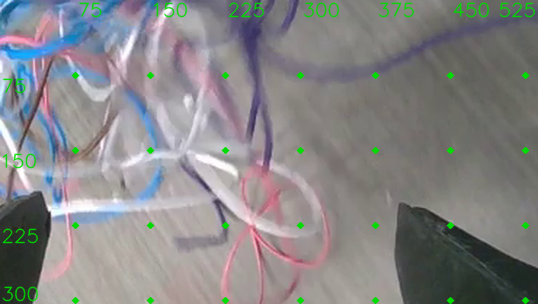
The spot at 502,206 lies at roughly eighteen centimetres from the camera.
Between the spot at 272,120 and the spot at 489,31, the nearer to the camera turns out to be the spot at 489,31.
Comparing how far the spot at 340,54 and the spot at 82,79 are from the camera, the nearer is the spot at 340,54.
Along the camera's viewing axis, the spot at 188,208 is twenty-five centimetres out.
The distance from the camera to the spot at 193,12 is twenty-two centimetres.
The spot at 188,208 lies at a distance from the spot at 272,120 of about six centimetres.
